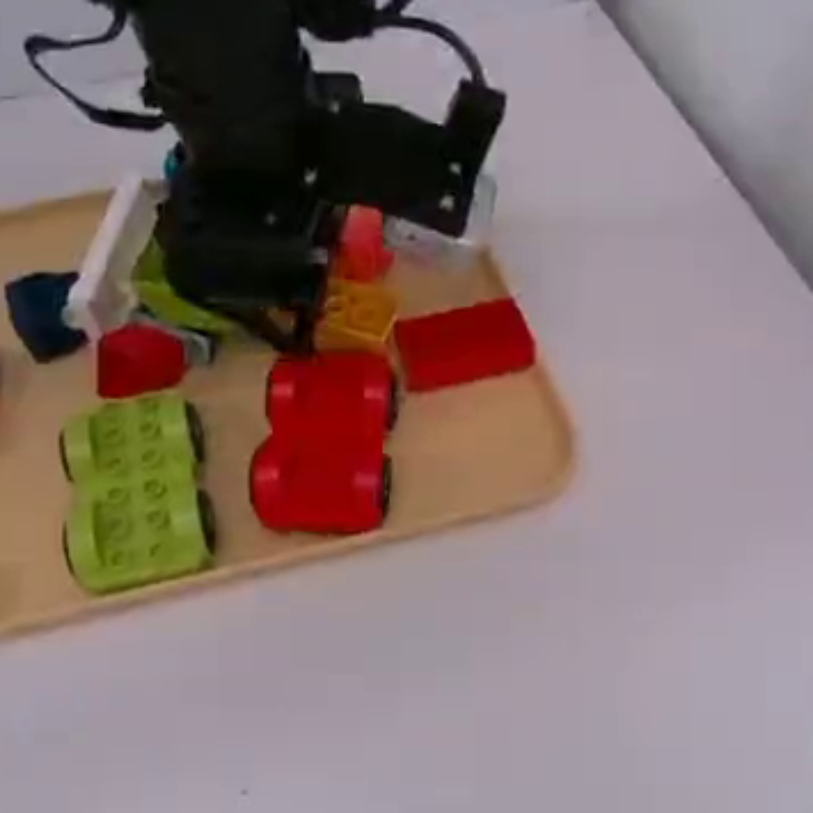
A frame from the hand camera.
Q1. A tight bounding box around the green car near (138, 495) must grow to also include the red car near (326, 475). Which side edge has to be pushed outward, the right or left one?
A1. right

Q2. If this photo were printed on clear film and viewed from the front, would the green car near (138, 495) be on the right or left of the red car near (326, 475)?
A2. left

